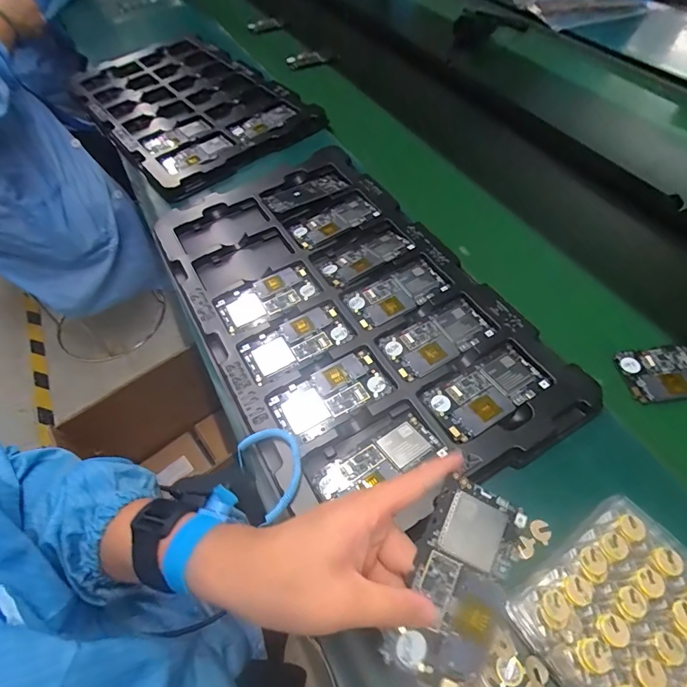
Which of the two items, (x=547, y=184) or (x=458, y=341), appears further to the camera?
(x=547, y=184)

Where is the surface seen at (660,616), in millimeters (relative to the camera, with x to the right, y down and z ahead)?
(238, 205, 319)

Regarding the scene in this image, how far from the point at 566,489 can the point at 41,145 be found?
3.606 feet

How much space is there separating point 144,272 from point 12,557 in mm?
979

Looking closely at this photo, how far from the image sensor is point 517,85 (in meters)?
0.880

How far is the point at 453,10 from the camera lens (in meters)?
0.967

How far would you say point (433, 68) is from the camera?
2.902 feet

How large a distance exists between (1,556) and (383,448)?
0.302 meters

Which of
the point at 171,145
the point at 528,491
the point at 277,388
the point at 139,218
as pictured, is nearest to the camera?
the point at 528,491

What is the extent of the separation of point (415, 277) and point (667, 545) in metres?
0.365

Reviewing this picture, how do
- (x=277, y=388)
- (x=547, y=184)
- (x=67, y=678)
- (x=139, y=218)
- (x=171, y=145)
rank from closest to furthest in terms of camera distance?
1. (x=67, y=678)
2. (x=277, y=388)
3. (x=171, y=145)
4. (x=547, y=184)
5. (x=139, y=218)

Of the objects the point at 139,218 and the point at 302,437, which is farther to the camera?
the point at 139,218

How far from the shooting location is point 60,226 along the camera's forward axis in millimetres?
997

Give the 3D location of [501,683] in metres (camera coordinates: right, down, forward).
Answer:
(0.121, 0.260, 0.326)

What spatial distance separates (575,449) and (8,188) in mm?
1153

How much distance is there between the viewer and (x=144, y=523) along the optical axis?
0.982ft

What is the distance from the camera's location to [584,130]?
2.899 ft

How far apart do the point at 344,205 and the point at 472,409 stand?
360 mm

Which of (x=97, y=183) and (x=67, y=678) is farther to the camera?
(x=97, y=183)

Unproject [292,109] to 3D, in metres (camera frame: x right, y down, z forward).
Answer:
(-0.096, -0.443, 0.804)

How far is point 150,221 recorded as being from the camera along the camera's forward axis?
663 millimetres

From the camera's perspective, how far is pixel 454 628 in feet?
0.913

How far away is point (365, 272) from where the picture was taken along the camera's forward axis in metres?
0.551
